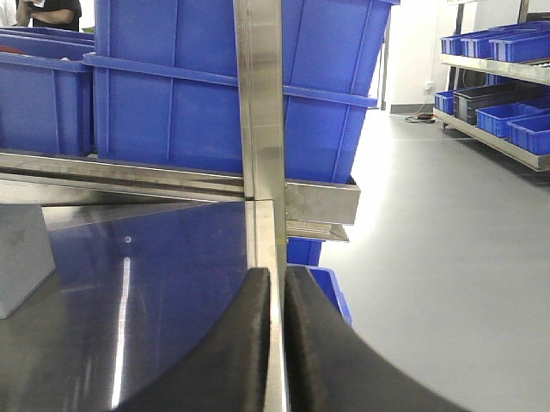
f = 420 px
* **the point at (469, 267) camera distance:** 200.4 centimetres.
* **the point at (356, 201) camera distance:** 72.8 centimetres.
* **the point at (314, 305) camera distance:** 9.3 centimetres.
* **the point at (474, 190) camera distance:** 291.6 centimetres.
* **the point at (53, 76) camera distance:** 68.3 centimetres.
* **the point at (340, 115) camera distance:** 72.0 centimetres.
